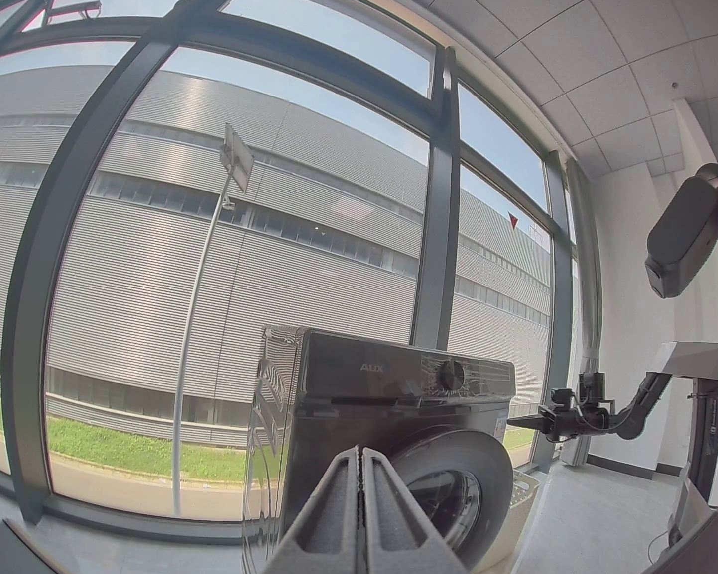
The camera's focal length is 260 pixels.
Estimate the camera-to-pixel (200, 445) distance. roughly 69.7 centimeters
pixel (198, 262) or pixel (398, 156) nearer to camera pixel (198, 262)
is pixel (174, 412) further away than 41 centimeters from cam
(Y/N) Y
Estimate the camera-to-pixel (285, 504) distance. roughly 29.9 centimeters
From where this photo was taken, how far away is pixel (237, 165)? roughly 89.8 centimeters
